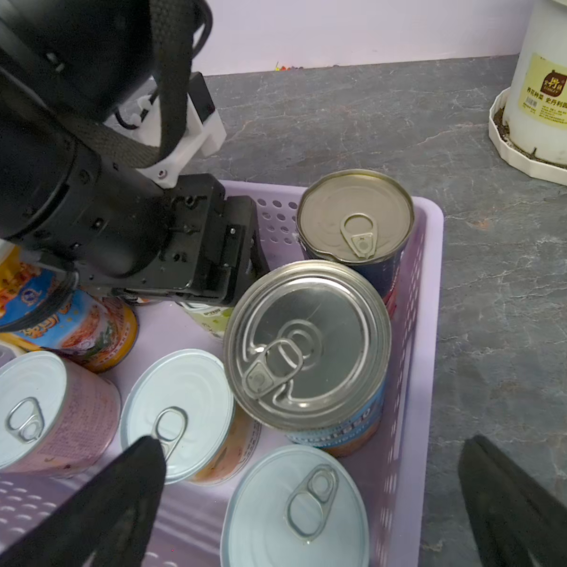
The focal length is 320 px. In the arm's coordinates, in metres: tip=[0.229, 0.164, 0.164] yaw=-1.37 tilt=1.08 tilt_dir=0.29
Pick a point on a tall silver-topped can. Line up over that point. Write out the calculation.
Tall silver-topped can: pixel (307, 343)
Spot straight below the gripper: (337, 481)
Offset right in the picture ≈ -0.009 m
Offset up in the picture ≈ 0.053 m
Picture right, in the arm's axes = (cos(yaw), sin(yaw)) = (cos(-1.37), sin(-1.37)) = (0.199, -0.980)
Picture up, in the arm's axes = (-sin(yaw), cos(yaw)) = (0.980, 0.199)
Move = offset right × picture right + offset up × picture up = -0.009 × (0.199, -0.980) + 0.053 × (0.980, 0.199) = (0.050, 0.019) m
New position = tip + move = (0.229, 0.164) + (0.050, 0.019) = (0.279, 0.183) m
Distance to move = √(0.050² + 0.019²) = 0.053 m
Already lined up (within 0.02 m)? 0.053 ≥ 0.02, so no
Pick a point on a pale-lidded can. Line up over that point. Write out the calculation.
Pale-lidded can: pixel (294, 511)
Spot straight below the gripper: (337, 481)
Offset right in the picture ≈ -0.024 m
Offset up in the picture ≈ -0.012 m
Picture right, in the arm's axes = (cos(yaw), sin(yaw)) = (cos(-1.37), sin(-1.37)) = (0.199, -0.980)
Picture up, in the arm's axes = (-sin(yaw), cos(yaw)) = (0.980, 0.199)
Move = offset right × picture right + offset up × picture up = -0.024 × (0.199, -0.980) + (-0.012) × (0.980, 0.199) = (-0.017, 0.021) m
New position = tip + move = (0.229, 0.164) + (-0.017, 0.021) = (0.212, 0.185) m
Distance to move = √((-0.017)² + 0.021²) = 0.027 m
Already lined up (within 0.02 m)? 0.027 ≥ 0.02, so no
